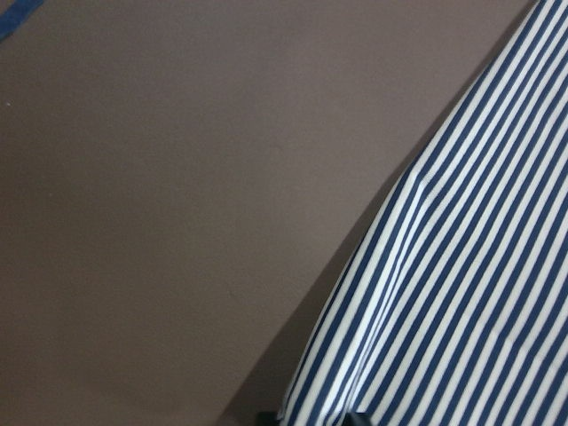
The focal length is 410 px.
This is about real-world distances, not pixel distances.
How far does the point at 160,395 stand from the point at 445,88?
182 mm

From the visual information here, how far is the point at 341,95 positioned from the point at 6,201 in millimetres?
150

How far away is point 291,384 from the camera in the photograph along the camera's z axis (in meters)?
0.156

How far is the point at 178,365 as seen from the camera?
6.46 inches

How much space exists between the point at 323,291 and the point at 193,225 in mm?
61

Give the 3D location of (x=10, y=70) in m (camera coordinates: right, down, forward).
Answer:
(-0.120, -0.063, 0.179)

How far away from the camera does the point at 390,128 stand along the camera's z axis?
0.188 m

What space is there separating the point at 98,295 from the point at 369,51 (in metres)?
0.161

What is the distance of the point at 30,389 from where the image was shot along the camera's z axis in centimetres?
15.9

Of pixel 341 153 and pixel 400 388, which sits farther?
pixel 341 153

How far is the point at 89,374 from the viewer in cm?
16.1

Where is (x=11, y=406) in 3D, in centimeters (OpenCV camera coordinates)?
(-10.5, 7.3, 15.7)

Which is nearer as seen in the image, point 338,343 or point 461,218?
point 338,343

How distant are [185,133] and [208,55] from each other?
3.8 cm

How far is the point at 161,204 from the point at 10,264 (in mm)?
64

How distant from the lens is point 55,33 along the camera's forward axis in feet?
0.603

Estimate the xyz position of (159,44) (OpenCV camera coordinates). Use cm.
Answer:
(-5.6, -7.7, 18.6)

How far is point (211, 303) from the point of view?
169 millimetres

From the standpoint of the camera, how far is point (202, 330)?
167 millimetres

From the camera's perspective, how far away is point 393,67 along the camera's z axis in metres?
0.193
